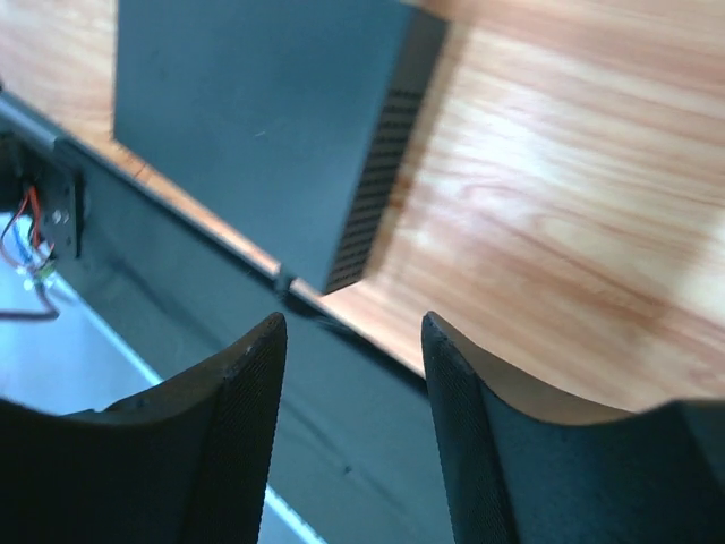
From this vantage point, how far off is pixel x=381, y=117?
(A) 134 millimeters (B) 228 millimeters (C) 46 millimeters (D) 78 millimeters
A
Please report the distance between the lens and pixel x=335, y=50.
(A) 136 millimeters (B) 73 millimeters
A
What's the additional depth of pixel x=53, y=246 compared with pixel x=605, y=195?
(A) 234 millimeters (B) 357 millimeters
A
Find the depth of pixel x=595, y=115.
(A) 120 millimeters (B) 171 millimeters
A
Depth estimate for pixel x=489, y=277, please.
(A) 148 millimeters (B) 71 millimeters
A
How far apart are pixel x=595, y=115 and pixel x=489, y=277 in real space, point to point?
(A) 57 millimeters (B) 29 millimeters
A
Estimate the distance from the camera to pixel x=499, y=491.
(A) 75 millimeters (B) 206 millimeters (C) 45 millimeters (D) 124 millimeters
A
Could you tell me how far apart pixel x=499, y=491 and pixel x=53, y=246 really are?
(A) 141 millimeters (B) 237 millimeters (C) 667 millimeters (D) 397 millimeters
D
